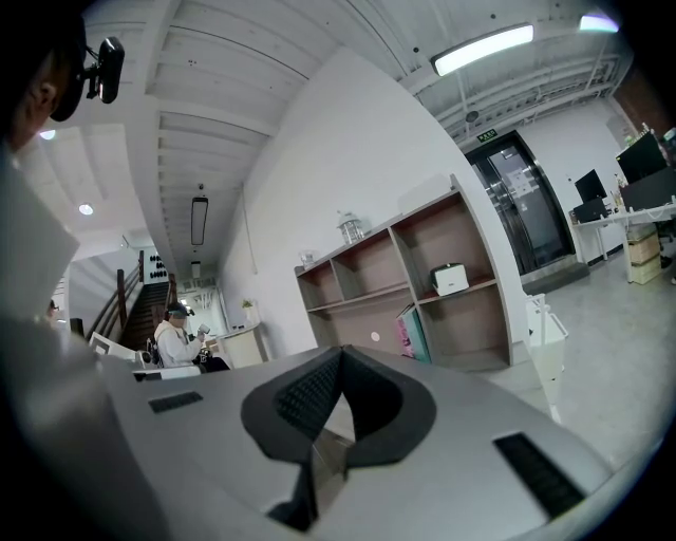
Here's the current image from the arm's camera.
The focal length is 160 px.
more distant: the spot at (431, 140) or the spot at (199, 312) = spot at (199, 312)
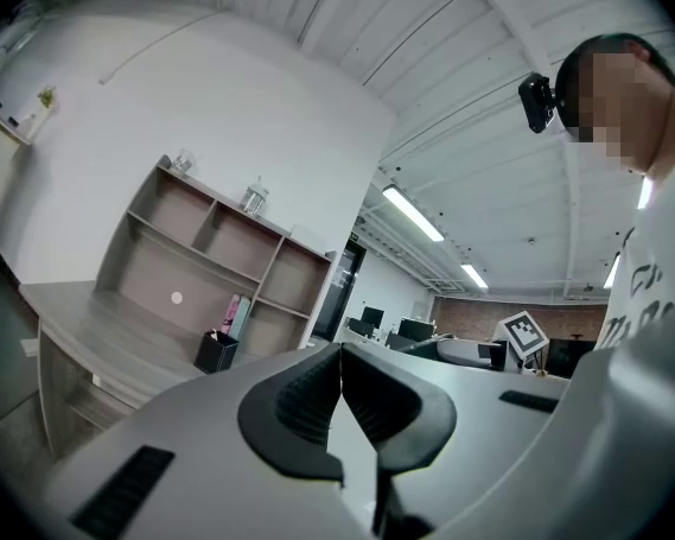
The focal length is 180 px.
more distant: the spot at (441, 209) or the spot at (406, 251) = spot at (406, 251)
